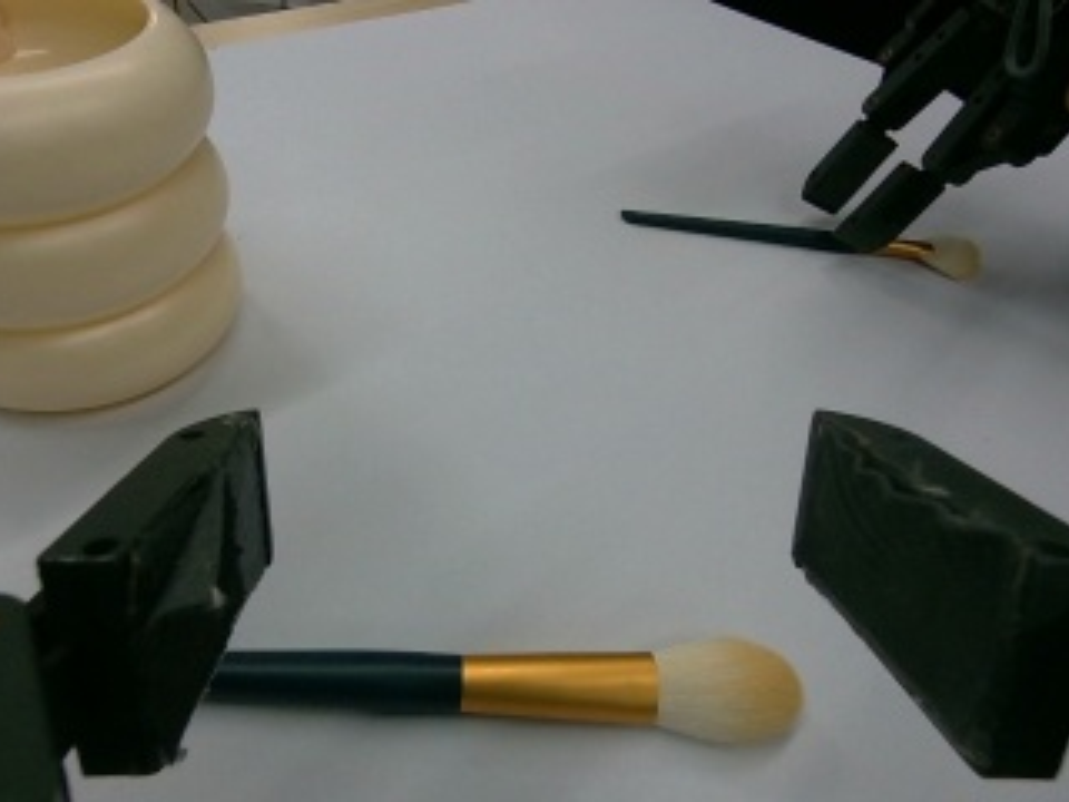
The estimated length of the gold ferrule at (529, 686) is 4.5 centimetres.
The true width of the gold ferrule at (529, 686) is 1.3 centimetres.
